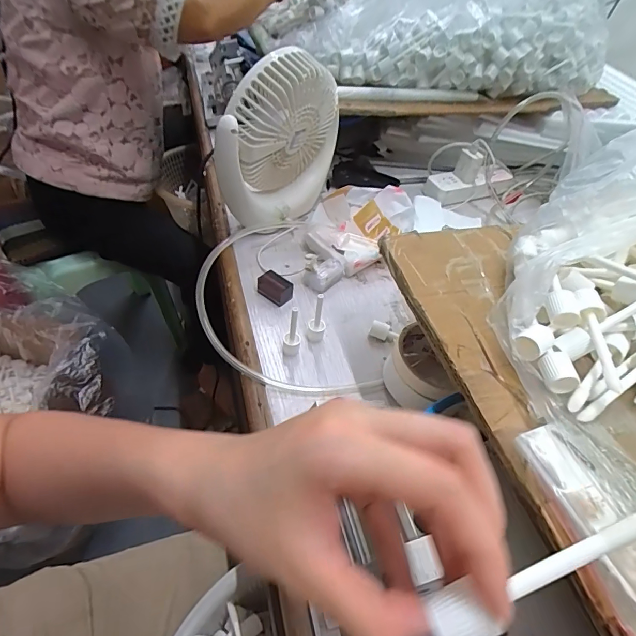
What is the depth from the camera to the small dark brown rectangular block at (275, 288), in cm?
49.0
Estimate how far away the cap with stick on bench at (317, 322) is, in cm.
43.2
